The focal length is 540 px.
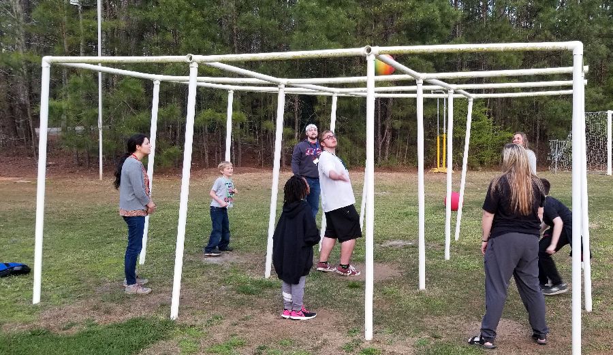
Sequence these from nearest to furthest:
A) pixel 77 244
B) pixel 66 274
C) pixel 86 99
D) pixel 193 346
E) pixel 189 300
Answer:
pixel 193 346, pixel 189 300, pixel 66 274, pixel 77 244, pixel 86 99

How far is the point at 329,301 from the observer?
5484 millimetres

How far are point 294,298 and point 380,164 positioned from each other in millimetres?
20253

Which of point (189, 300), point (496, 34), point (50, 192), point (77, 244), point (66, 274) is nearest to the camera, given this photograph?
point (189, 300)

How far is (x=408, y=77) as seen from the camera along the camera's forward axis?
584 centimetres

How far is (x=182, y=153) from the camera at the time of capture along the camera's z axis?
2117 cm

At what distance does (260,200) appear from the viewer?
14.2 m

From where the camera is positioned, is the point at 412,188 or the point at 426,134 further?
the point at 426,134

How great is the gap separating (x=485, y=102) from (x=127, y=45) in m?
17.1

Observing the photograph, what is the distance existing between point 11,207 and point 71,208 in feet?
4.63

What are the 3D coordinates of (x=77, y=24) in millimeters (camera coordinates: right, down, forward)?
(-8922, -5970, 21234)

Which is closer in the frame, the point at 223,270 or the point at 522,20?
the point at 223,270

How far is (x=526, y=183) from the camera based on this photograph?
4051mm

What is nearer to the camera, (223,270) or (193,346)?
(193,346)

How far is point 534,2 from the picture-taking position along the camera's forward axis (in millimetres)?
26547

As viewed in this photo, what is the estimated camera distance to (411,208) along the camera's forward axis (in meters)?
12.2

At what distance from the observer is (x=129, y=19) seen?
2317 cm

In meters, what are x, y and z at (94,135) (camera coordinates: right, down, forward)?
(-8.24, -1.63, 21.12)

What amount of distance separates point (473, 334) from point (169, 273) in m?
3.70

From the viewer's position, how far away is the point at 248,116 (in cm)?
2353

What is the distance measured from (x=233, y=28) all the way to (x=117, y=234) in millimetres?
15735

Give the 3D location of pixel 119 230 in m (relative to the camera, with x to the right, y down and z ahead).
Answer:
(-3.35, 0.95, 9.74)

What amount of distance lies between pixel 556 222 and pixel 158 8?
1986 centimetres
